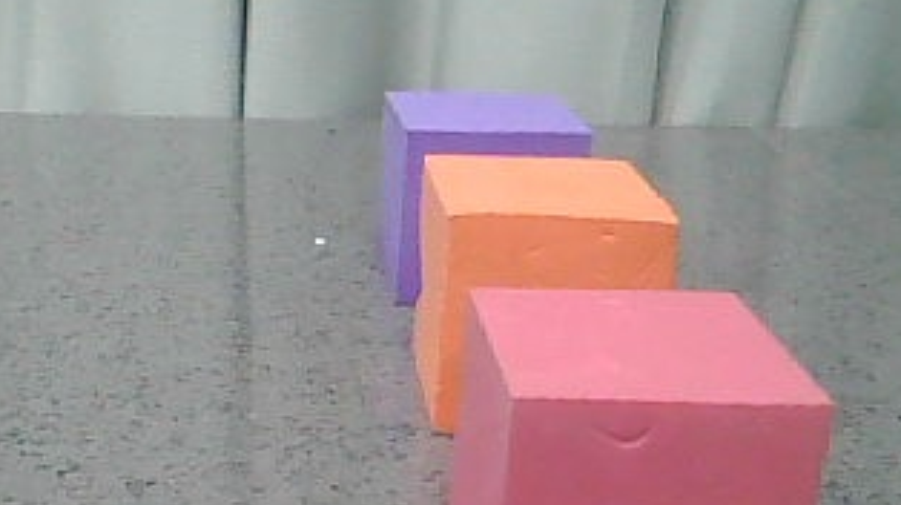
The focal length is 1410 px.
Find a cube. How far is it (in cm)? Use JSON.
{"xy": [641, 451], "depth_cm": 26.1}
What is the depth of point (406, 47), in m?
0.725
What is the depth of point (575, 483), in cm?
26.3
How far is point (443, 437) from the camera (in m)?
0.375
